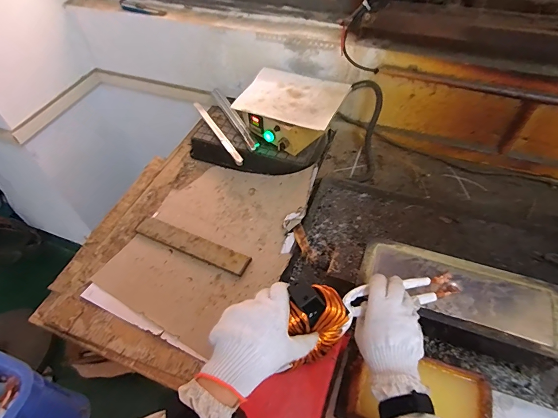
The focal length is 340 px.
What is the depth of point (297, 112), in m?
0.856
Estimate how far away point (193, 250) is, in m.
0.797
